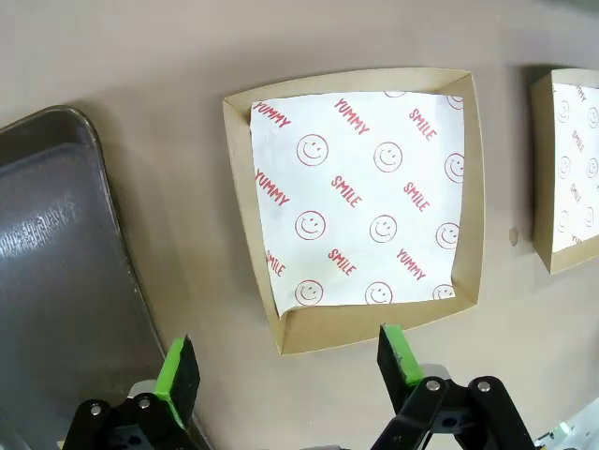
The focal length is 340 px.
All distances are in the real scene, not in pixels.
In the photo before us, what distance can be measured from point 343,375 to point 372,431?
8.6 cm

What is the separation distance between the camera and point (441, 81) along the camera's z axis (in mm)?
166

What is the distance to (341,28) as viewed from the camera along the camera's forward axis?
16.9 cm

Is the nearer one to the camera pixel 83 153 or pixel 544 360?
pixel 83 153

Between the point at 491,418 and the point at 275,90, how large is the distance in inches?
6.80

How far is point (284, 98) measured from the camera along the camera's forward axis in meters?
0.172

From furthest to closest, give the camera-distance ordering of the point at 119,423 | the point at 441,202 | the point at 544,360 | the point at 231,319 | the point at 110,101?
the point at 544,360
the point at 231,319
the point at 441,202
the point at 110,101
the point at 119,423

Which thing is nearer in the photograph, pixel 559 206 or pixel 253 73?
pixel 253 73

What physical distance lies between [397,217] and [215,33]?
151 millimetres

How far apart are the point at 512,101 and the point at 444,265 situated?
0.416 ft

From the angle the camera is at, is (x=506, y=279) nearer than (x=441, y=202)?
No

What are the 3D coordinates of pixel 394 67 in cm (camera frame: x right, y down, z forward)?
(6.0, -9.7, 17.9)

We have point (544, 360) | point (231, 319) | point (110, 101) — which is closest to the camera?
point (110, 101)

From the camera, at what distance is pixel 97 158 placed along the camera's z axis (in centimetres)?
14.9

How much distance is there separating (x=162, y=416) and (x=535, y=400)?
1.407ft

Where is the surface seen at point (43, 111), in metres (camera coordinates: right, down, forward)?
(-0.134, -0.065, 0.139)

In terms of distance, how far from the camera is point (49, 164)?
0.168 meters

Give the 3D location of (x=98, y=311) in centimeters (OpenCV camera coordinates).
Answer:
(-13.2, 5.4, 19.9)

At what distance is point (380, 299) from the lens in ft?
0.697

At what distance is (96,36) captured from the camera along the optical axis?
153 mm

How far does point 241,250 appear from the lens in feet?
0.669

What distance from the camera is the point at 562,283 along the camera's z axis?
24.8 cm

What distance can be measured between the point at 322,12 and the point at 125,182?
151mm
